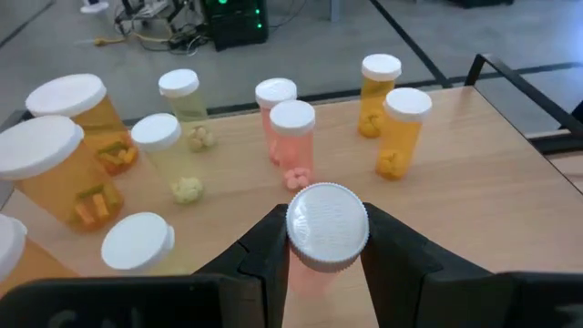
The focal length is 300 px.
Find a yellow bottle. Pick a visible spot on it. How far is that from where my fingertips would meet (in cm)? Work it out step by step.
Where the fingertips would meet: pixel (321, 218), depth ~ 11.0 cm
Yellow bottle: pixel (407, 101), depth ~ 17.5 cm
Forward = object depth - fingertip depth = 17.5 - 11.0 = 6.5 cm
Right of the fingertips ~ 5.7 cm
Down from the fingertips ~ -5.8 cm
Distance = sqrt(forward**2 + right**2 + down**2) = sqrt(6.5**2 + 5.7**2 + (-5.8)**2) = 10.4 cm
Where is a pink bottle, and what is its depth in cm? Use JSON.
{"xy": [292, 115], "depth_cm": 17.1}
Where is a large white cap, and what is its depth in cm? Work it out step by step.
Location: (326, 217)
Opposite edges: (327, 183), (327, 271)
Span in pixels = 271 - 183 = 88 px
Actual span ~ 2.7 cm
Depth = focal length * actual span / span in pixels = 300 * 2.7 / 88 = 9.2 cm
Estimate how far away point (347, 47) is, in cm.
233.8
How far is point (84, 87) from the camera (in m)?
0.196
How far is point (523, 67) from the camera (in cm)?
203.2
